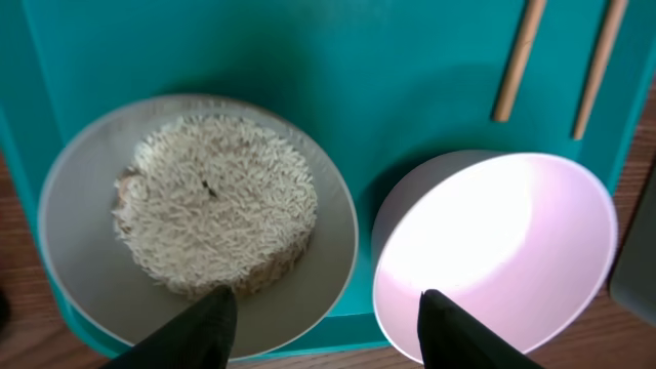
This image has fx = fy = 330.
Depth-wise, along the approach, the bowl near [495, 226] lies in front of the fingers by 9 centimeters.
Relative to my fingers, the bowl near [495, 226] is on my right.
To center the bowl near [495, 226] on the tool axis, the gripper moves 10 centimeters right and 3 centimeters down.
